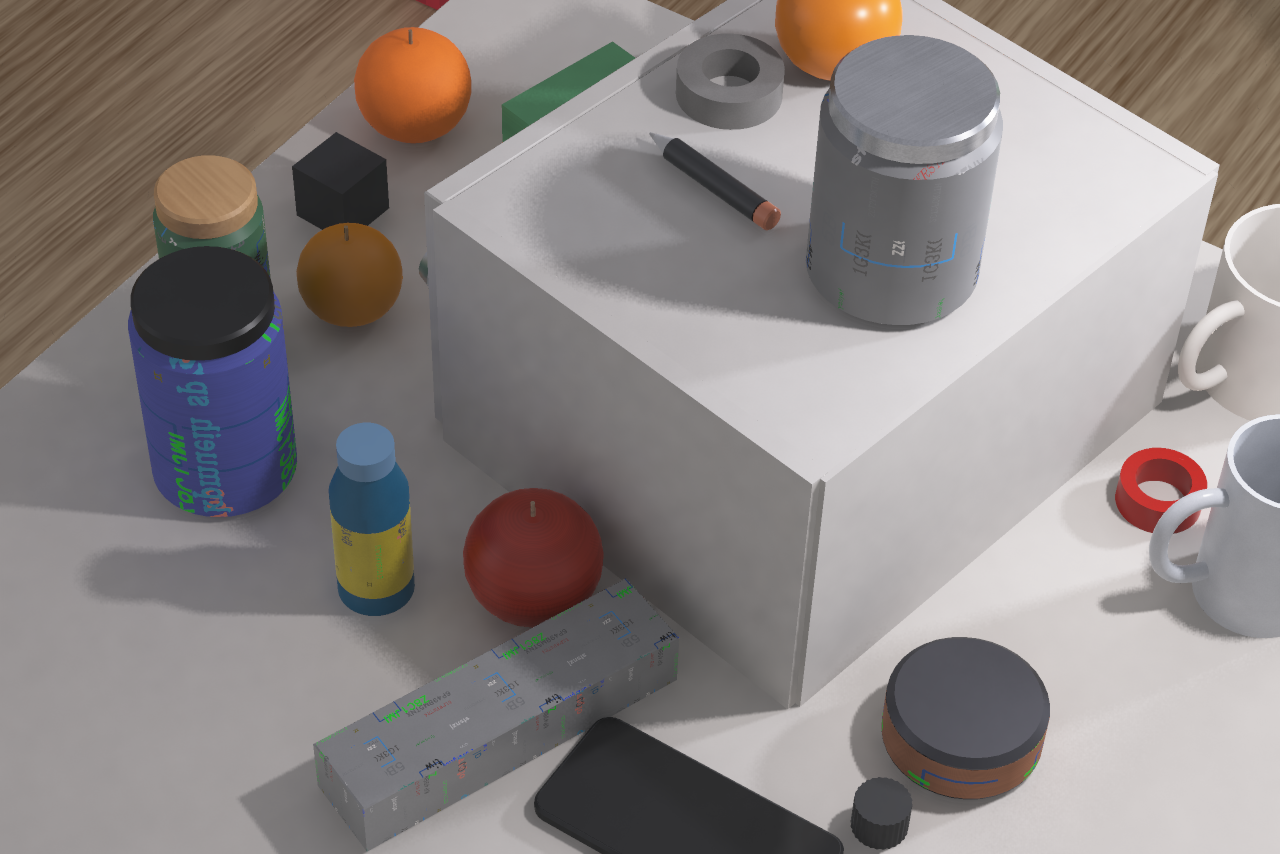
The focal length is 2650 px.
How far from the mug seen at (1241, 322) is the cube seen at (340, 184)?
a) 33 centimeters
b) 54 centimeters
b) 54 centimeters
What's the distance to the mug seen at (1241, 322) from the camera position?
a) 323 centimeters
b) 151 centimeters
b) 151 centimeters
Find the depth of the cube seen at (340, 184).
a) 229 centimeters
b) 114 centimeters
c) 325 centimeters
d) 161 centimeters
d) 161 centimeters
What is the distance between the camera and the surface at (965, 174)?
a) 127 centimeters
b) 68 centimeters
a) 127 centimeters
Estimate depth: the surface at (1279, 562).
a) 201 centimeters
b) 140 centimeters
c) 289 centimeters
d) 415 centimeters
b) 140 centimeters
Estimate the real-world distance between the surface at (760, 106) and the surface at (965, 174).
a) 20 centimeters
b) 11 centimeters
a) 20 centimeters
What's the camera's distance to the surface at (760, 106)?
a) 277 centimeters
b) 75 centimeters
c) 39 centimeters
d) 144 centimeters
d) 144 centimeters
